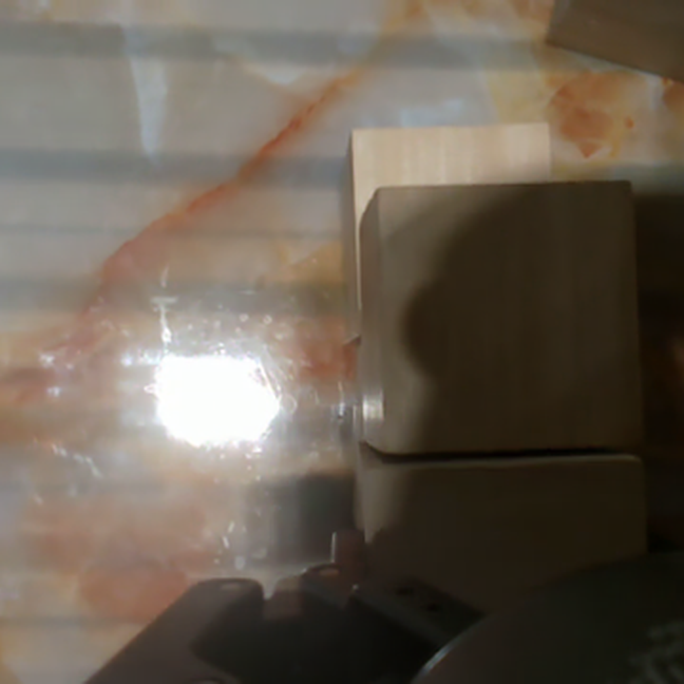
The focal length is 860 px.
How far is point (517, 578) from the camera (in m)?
0.183
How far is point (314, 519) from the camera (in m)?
0.303
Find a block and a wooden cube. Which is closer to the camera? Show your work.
Block: pixel (496, 369), depth ≈ 19.2 cm
Wooden cube: pixel (445, 154), depth ≈ 25.2 cm
Depths: 19.2 < 25.2
Answer: block
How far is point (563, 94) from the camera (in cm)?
31.4
